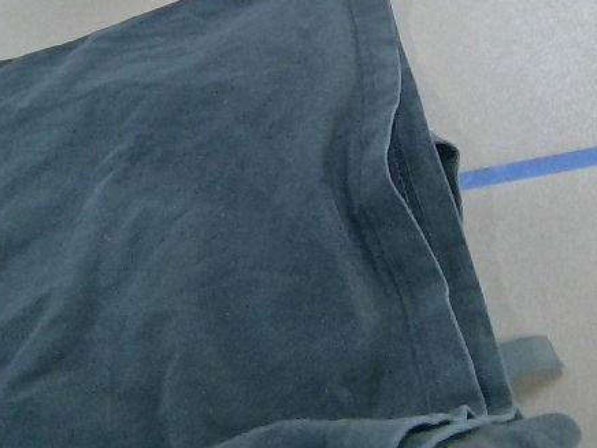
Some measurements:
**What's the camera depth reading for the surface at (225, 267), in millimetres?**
Looking through the camera, the surface at (225, 267) is about 323 mm away.

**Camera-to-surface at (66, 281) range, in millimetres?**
From the lens, the surface at (66, 281) is about 351 mm away.

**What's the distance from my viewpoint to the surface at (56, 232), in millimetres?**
Seen from the camera, the surface at (56, 232) lies at a depth of 367 mm.

